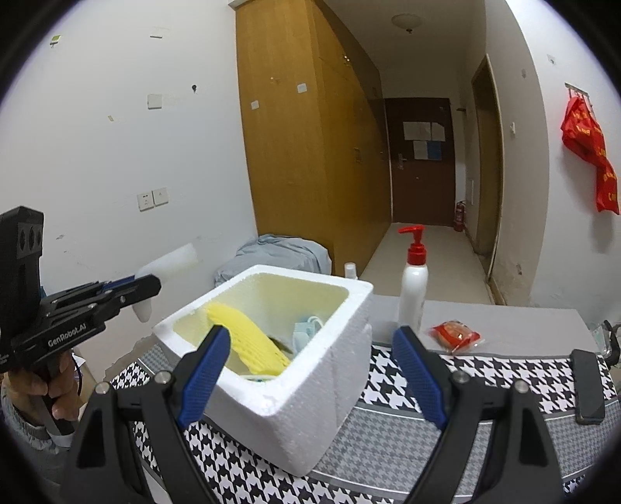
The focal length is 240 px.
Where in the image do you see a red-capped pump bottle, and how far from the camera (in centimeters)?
(413, 283), 30.2 centimeters

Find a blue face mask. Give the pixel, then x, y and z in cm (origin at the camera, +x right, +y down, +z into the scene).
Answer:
[307, 329], at (-0.5, 7.9, 28.2)

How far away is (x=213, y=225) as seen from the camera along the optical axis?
4.451 feet

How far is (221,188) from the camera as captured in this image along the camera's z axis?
1367 mm

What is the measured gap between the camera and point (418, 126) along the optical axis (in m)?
2.905

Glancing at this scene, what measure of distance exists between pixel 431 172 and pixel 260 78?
9.563 ft

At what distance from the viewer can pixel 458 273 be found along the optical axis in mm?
2015

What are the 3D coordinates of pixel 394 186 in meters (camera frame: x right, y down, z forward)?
(1.332, -1.240, 3.492)

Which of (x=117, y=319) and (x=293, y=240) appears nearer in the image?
(x=117, y=319)

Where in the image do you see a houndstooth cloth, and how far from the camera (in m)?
[485,372], 0.265 m

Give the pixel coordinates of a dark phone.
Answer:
[588,383]

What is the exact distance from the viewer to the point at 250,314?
31.2 cm

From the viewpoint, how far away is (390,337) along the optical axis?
0.390m

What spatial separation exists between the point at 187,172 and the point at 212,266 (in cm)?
58.7

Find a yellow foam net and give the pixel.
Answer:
(248, 340)

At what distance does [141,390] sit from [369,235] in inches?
97.10

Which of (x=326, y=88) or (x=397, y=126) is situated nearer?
(x=326, y=88)

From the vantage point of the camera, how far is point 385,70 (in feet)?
8.827

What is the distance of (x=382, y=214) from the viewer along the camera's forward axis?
295.0 cm

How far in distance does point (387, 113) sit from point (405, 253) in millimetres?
2274

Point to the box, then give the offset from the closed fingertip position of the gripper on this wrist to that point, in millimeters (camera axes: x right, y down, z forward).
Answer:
(310, 391), offset (-1, 53, 21)

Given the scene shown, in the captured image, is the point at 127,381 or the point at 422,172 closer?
the point at 127,381

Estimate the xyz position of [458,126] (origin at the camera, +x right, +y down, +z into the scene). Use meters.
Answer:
(2.195, -2.051, 2.602)
